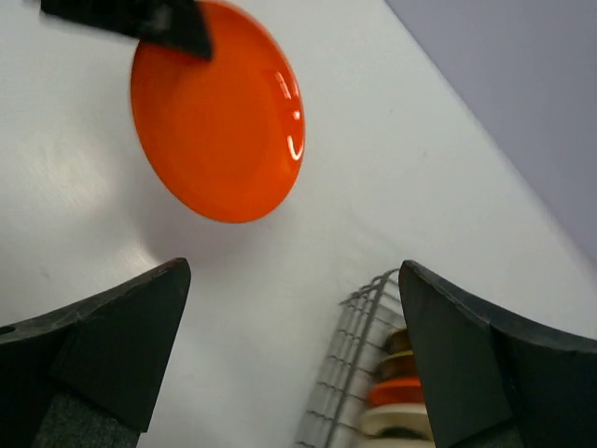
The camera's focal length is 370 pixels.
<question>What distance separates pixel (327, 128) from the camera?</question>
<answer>49.7 centimetres</answer>
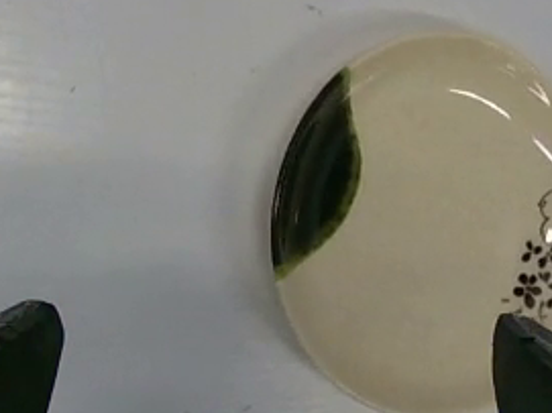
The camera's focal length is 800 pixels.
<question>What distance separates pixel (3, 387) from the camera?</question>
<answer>12.6 centimetres</answer>
